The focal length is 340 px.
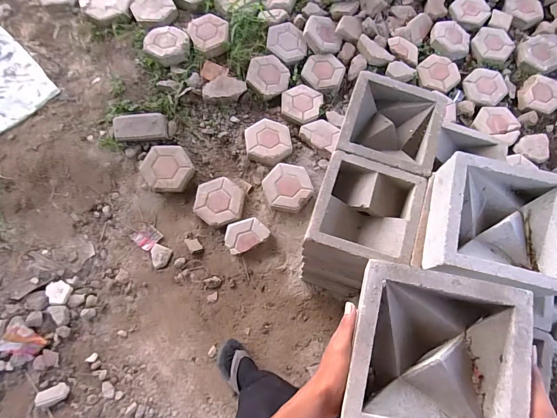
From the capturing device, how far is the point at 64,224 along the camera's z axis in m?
1.465

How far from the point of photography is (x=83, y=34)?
174.0 centimetres

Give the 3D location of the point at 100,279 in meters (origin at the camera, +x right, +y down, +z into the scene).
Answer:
(-0.705, 0.280, 1.415)

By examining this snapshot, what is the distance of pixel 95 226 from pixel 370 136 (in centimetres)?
124.7

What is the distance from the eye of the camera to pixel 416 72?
158.9 cm

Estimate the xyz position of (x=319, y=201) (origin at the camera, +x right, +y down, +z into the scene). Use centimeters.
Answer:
(8.2, -1.4, 63.8)

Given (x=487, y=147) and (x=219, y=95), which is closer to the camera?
(x=487, y=147)

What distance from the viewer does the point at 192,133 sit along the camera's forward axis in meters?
1.557

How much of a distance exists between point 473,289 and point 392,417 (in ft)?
0.591

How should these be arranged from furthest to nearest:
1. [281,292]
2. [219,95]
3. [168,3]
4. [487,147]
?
[168,3] → [219,95] → [281,292] → [487,147]

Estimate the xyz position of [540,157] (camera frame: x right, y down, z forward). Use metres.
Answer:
(1.187, -0.232, 1.413)

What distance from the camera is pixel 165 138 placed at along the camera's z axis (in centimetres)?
152.5

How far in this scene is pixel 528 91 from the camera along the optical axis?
147.3cm

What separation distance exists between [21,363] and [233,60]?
1.479 meters

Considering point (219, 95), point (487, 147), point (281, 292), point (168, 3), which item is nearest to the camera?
point (487, 147)

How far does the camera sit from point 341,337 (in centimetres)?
42.7

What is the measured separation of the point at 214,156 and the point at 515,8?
68.76 inches

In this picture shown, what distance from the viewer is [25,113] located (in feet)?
5.193

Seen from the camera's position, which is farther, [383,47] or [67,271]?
[383,47]

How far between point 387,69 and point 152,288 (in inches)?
57.54

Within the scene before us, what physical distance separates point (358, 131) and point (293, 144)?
0.823 metres

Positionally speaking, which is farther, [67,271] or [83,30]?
[83,30]

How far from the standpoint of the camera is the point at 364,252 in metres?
0.608
